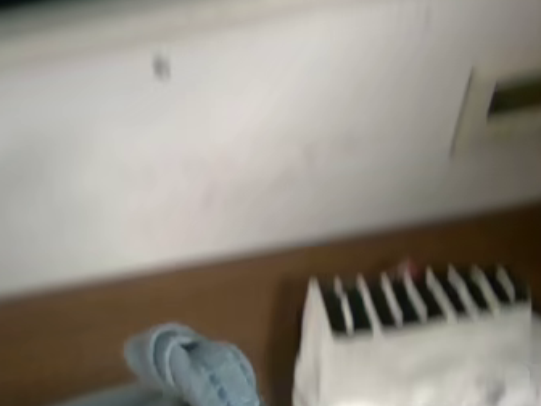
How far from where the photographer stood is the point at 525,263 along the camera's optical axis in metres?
0.748

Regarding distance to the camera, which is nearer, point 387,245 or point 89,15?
point 89,15

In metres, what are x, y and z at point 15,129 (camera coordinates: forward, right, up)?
(0.551, -0.279, 0.080)

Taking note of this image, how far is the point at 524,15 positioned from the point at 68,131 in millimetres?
502

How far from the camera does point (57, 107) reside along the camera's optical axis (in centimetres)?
54.2

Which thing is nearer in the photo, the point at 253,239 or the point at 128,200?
the point at 128,200

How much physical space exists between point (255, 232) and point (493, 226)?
13.76 inches

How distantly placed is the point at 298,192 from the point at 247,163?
9.6 centimetres

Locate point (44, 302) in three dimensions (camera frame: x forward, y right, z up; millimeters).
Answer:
(744, -337, -147)

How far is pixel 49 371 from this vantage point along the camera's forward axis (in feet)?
2.197

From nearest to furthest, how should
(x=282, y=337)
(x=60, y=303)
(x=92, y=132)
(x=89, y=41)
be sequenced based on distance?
1. (x=89, y=41)
2. (x=92, y=132)
3. (x=282, y=337)
4. (x=60, y=303)

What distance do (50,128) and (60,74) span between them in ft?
0.232

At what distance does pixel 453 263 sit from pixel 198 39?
1.548 ft

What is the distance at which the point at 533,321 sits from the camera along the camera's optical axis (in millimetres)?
652

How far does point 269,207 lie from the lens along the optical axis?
0.724m

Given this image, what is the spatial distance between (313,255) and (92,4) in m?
0.451

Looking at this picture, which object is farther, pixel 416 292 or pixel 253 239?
pixel 253 239

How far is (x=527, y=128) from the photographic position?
698 millimetres

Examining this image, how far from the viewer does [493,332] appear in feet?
2.046

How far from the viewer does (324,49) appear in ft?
1.835

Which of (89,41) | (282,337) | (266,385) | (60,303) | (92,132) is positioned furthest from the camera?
(60,303)

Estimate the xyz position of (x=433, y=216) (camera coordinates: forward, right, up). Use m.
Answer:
(0.809, 0.243, -0.022)

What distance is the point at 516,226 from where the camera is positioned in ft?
2.600
